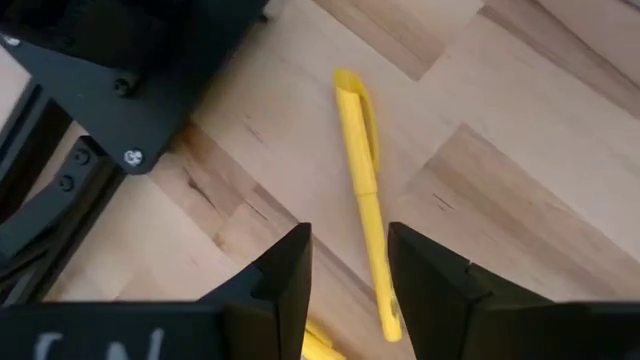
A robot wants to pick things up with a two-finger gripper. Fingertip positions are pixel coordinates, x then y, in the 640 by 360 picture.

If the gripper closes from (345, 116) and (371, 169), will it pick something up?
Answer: No

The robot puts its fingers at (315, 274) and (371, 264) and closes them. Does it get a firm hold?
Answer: No

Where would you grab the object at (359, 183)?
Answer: [[337, 208], [403, 198]]

